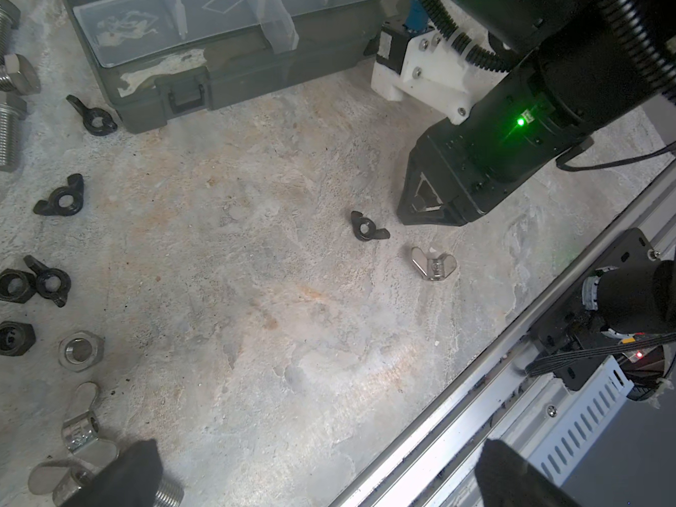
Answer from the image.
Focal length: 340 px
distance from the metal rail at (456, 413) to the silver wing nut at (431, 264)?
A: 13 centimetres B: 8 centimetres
A
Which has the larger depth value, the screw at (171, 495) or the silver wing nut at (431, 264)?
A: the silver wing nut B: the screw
A
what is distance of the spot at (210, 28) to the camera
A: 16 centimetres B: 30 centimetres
B
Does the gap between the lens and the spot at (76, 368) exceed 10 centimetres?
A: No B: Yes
B
